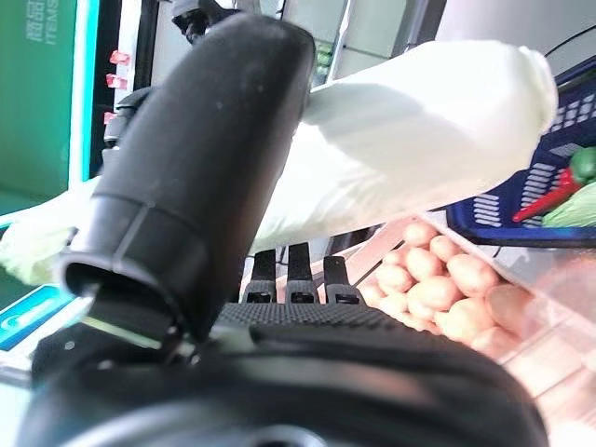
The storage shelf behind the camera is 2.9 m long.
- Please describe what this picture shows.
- A black robotic hand holds a long, pale object above a container of round, light brown items, with a blue basket of produce to the right and a green panel to the left.
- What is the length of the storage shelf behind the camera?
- 2.9 m
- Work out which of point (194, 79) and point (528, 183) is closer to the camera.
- Point (194, 79).
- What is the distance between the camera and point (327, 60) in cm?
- 184.1 cm.
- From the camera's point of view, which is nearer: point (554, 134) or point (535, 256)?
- Point (554, 134).
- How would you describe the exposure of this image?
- The image is brightly lit and overexposed in places, with washed-out highlights.
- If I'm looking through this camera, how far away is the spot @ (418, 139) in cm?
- 10.4 cm.
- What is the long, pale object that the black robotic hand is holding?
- It appears to be a long, pale vegetable, such as a white radish or a Chinese cabbage.
